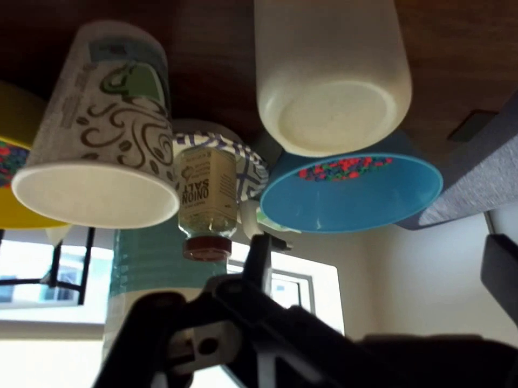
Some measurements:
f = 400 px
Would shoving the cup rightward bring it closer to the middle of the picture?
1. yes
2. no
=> 1. yes
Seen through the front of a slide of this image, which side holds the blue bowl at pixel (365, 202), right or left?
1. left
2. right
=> 2. right
